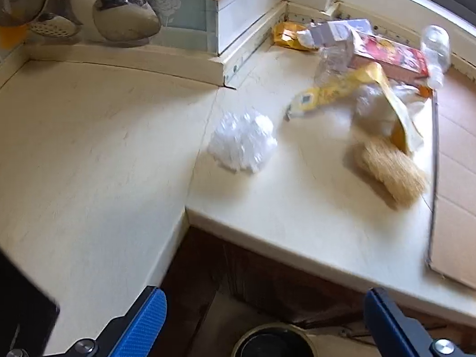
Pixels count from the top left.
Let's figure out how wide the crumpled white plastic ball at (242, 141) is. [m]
0.074 metres.
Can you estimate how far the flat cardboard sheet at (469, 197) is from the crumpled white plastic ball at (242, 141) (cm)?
36.1 centimetres.
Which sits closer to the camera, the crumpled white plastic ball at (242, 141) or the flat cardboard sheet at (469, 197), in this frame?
The crumpled white plastic ball.
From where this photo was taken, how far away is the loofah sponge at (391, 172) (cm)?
32.7 centimetres.
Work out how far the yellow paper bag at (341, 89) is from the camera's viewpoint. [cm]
35.4 centimetres.
